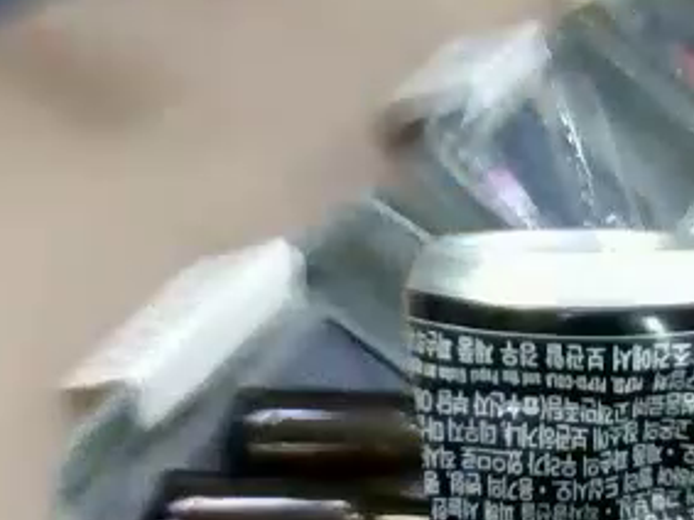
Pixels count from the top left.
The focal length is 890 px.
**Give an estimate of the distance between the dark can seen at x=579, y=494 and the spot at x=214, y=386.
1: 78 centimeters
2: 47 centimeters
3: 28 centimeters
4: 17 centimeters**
2

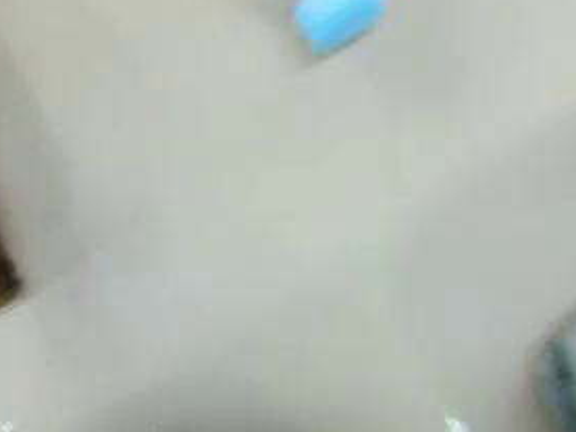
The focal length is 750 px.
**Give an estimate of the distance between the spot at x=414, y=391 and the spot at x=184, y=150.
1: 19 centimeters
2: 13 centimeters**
2

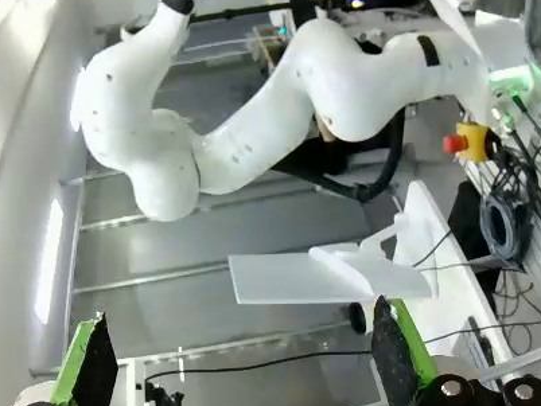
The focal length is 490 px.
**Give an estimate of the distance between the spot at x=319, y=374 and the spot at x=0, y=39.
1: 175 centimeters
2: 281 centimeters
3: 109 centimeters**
2

